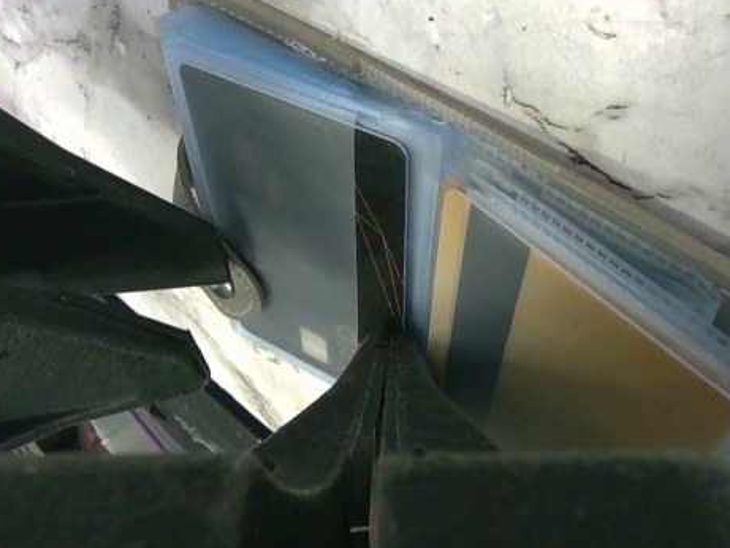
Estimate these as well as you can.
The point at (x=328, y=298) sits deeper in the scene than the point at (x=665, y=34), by 7.6 centimeters.
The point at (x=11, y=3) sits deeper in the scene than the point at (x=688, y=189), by 16.1 centimeters.
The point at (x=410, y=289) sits 12.8 centimeters from the camera.
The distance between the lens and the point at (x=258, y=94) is 12.1 centimeters.
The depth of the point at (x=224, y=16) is 13.2 centimeters.
